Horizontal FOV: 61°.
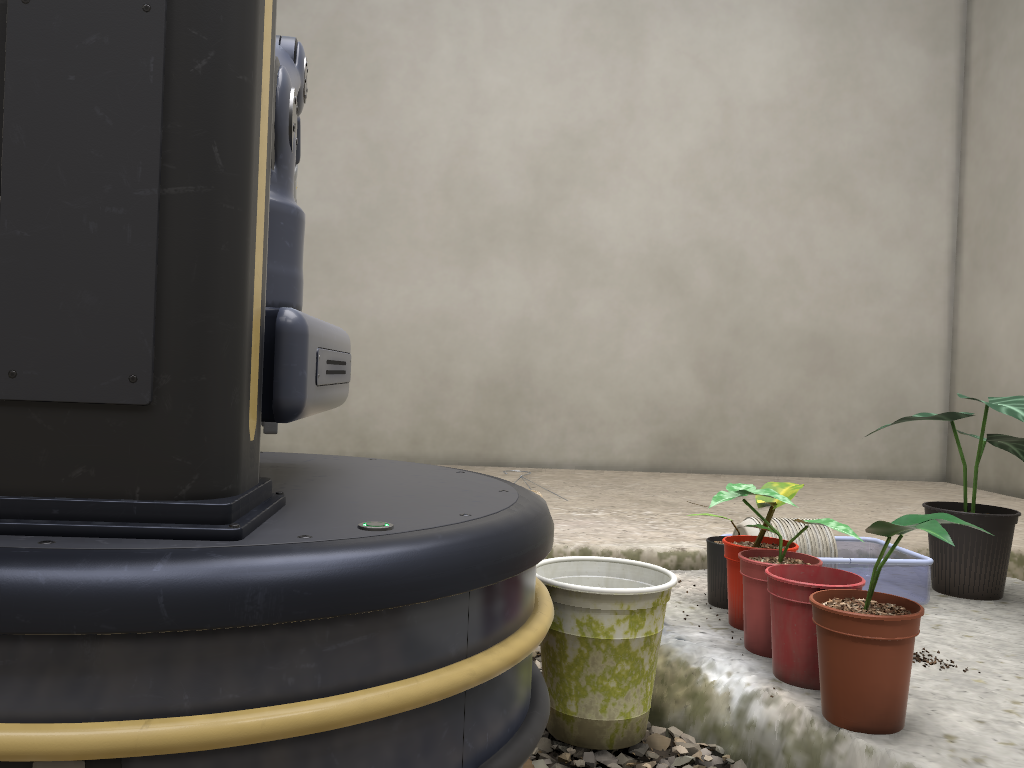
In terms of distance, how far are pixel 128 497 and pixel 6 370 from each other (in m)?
0.094

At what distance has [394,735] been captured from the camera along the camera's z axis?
503mm

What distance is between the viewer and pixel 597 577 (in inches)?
37.15

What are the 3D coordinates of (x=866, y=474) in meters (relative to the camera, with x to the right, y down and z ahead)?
(1.057, 0.270, 2.603)

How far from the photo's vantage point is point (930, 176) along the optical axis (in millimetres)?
2607

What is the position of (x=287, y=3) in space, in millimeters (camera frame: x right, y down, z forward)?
(-635, -1076, 2468)

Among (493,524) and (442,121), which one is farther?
(442,121)

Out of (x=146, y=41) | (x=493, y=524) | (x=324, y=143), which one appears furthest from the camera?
(x=324, y=143)

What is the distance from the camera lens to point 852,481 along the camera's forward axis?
8.301 feet

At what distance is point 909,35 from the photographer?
8.523 ft

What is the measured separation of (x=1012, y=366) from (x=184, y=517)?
239.6 centimetres

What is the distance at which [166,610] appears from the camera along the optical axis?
424 mm

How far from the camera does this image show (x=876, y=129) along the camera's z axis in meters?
2.594

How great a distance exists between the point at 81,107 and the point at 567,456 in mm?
2134

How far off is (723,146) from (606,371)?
0.746 m

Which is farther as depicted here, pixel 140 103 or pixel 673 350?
pixel 673 350

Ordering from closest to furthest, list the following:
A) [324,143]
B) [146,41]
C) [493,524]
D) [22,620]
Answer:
[22,620], [146,41], [493,524], [324,143]

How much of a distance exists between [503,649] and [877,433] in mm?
2315

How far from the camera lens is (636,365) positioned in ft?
8.366

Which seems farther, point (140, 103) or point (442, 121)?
point (442, 121)

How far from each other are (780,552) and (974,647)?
0.887ft

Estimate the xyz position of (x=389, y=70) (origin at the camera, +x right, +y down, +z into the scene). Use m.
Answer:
(-0.349, -0.894, 2.490)

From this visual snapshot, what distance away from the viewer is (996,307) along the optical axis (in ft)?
7.904
